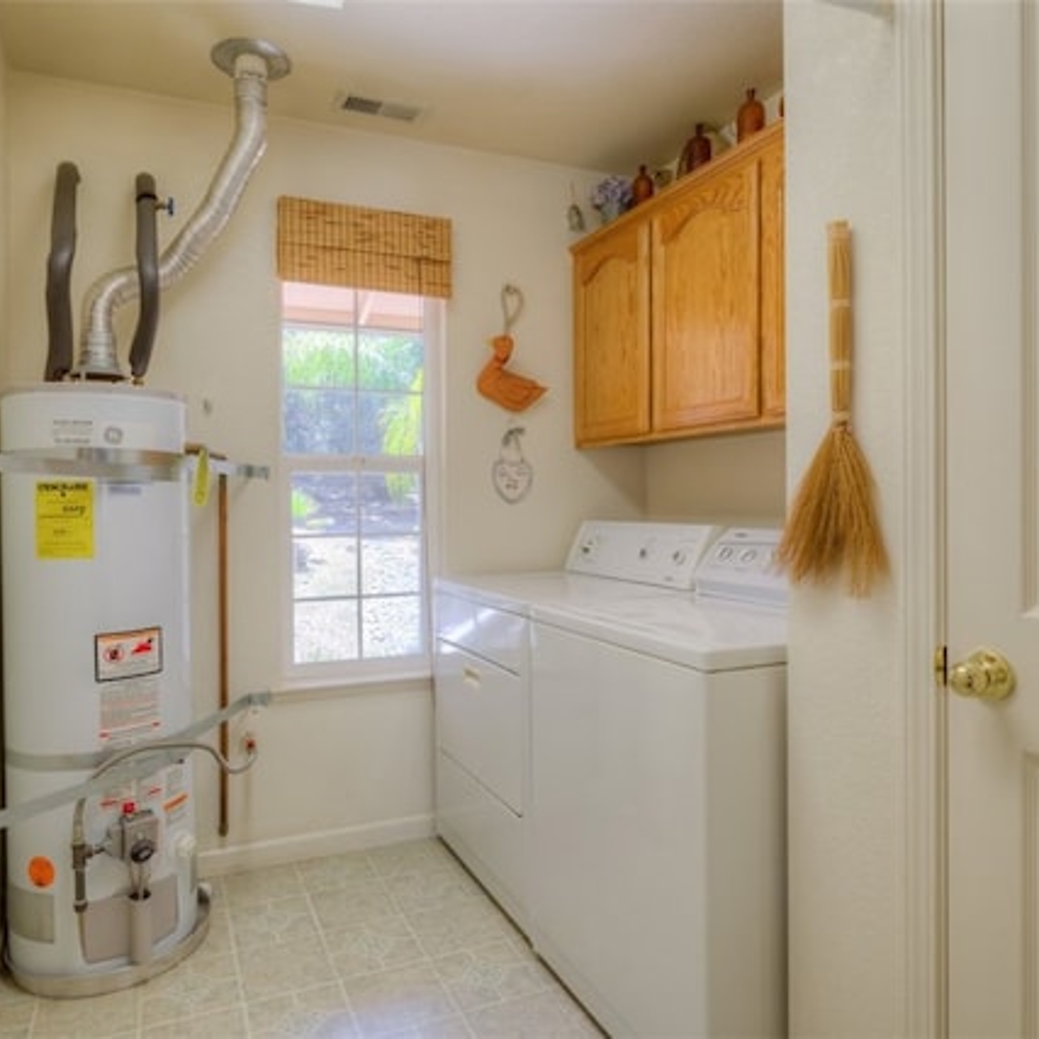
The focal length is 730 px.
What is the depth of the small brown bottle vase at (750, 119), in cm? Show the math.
Edge pixels: (750, 87), (750, 137)
True span ≈ 14.4 cm
Apparent span = 137 - 87 = 50 px
Distance = focal length × true span / apparent span = 730 × 14.4 / 50 = 210.2 cm
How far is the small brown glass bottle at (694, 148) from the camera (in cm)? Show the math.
Edge pixels: (704, 124), (680, 173)
True span ≈ 17.2 cm
Apparent span = √((704 - 680)² + (173 - 124)²) = 55 px
Distance = focal length × true span / apparent span = 730 × 17.2 / 55 = 228.3 cm
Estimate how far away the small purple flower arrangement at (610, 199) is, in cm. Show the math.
Edge pixels: (610, 175), (610, 221)
True span ≈ 17.0 cm
Apparent span = 221 - 175 = 46 px
Distance = focal length × true span / apparent span = 730 × 17.0 / 46 = 269.8 cm
